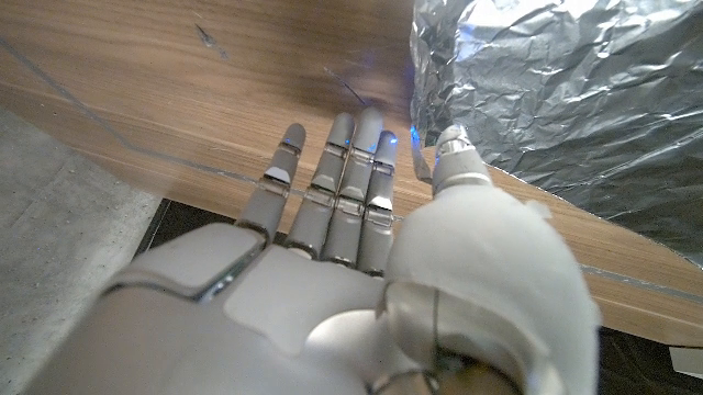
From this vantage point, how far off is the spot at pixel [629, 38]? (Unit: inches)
About 4.3 inches.

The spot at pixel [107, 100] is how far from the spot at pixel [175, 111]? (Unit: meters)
About 0.099 meters.

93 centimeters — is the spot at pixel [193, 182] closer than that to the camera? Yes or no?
Yes.

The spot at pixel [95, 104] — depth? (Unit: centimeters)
About 30.7 centimeters.

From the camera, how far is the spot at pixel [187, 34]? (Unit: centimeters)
About 18.0 centimeters.

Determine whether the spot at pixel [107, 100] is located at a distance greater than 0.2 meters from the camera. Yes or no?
Yes.

